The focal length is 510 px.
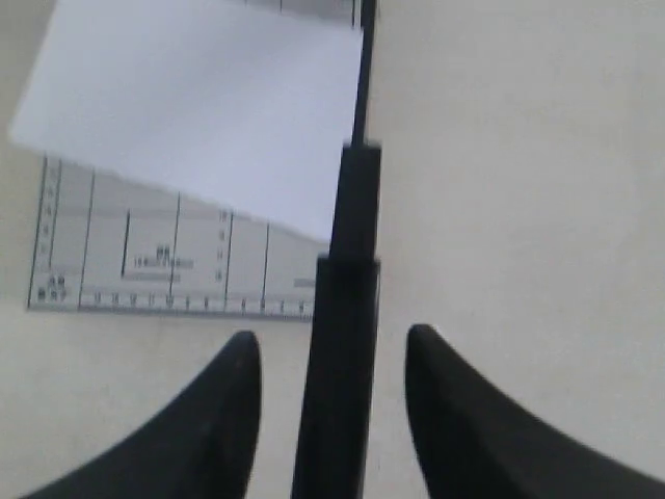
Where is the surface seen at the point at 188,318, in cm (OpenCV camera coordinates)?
(-8.5, 5.5, 30.7)

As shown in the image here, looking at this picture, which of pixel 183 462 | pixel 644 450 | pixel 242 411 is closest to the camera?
pixel 183 462

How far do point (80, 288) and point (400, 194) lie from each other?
0.604 feet

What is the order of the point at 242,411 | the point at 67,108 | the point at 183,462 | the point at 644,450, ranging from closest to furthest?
the point at 183,462
the point at 242,411
the point at 644,450
the point at 67,108

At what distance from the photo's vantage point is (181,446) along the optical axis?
7.3 cm

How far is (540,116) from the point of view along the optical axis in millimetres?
292

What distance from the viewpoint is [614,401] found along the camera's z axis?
0.27m

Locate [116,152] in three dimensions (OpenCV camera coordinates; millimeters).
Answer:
(-119, -41, 286)

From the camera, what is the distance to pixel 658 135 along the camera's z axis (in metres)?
0.28

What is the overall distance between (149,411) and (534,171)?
0.26 metres

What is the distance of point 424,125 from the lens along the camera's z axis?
0.30 metres

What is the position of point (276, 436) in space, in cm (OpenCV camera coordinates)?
(-3.0, 11.7, 28.9)

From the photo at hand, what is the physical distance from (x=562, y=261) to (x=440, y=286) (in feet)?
0.22

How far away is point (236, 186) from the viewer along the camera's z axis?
0.898 ft

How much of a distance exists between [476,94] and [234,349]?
243 mm

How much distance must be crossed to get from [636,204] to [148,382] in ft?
0.96

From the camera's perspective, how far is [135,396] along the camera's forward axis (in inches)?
11.99

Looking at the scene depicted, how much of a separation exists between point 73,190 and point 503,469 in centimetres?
28.2

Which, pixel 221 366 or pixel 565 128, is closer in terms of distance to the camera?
pixel 221 366

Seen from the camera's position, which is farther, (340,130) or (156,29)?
(156,29)

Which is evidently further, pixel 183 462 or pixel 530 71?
pixel 530 71

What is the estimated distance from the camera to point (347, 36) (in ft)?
0.91

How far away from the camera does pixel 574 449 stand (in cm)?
6.9
